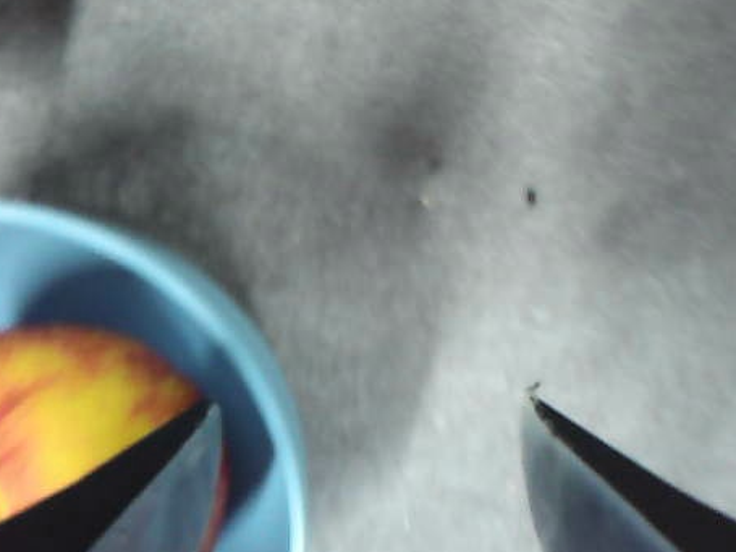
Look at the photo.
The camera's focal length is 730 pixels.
Input: At which pixel can you see an apple, and how far away, in m?
Output: 8,407, 0.132 metres
Input: How far away from the viewer does point 180,127 sit?
Output: 0.183 metres.
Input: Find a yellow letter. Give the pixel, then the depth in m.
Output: Can't see any yellow letter.
Input: What distance separates point 447,182 from point 26,2?
Output: 0.113 metres.
